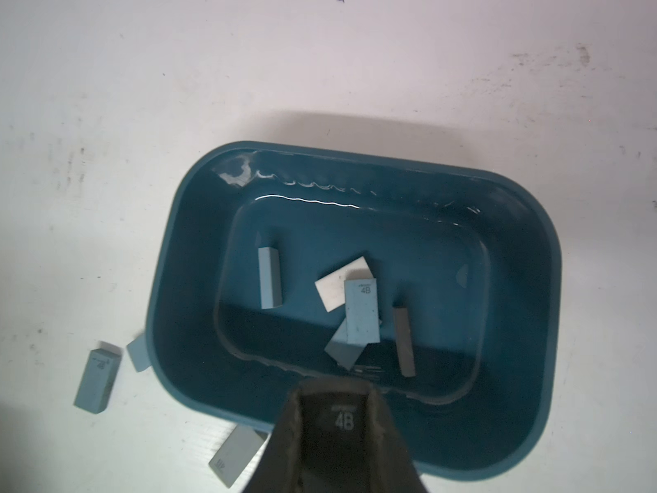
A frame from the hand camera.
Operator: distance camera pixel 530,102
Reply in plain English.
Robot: Approximately 23 cm.
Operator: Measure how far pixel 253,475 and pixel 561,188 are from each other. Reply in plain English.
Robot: That's roughly 28 cm.
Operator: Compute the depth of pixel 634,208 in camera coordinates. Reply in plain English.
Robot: 21 cm.
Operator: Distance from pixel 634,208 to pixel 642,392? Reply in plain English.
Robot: It's about 13 cm.
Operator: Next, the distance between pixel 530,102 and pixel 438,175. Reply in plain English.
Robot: Approximately 14 cm.
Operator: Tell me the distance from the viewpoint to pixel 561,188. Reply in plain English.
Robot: Its depth is about 22 cm.
